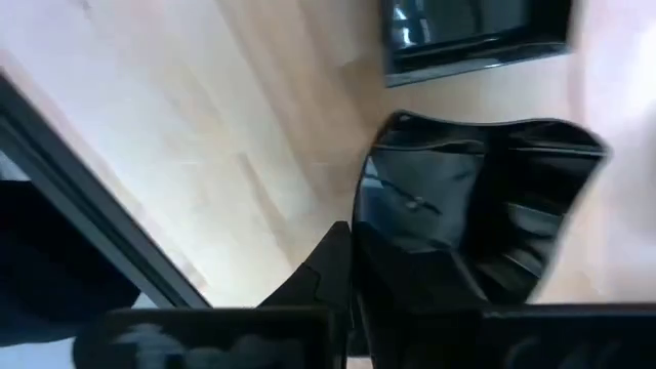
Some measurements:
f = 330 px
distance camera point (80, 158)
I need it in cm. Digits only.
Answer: 11.8
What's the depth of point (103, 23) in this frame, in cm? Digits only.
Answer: 10.0
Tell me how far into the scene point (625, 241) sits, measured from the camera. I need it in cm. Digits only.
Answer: 17.1
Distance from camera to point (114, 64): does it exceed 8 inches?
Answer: No
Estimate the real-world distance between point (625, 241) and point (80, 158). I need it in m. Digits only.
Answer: 0.253
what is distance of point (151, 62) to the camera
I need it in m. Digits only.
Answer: 0.106
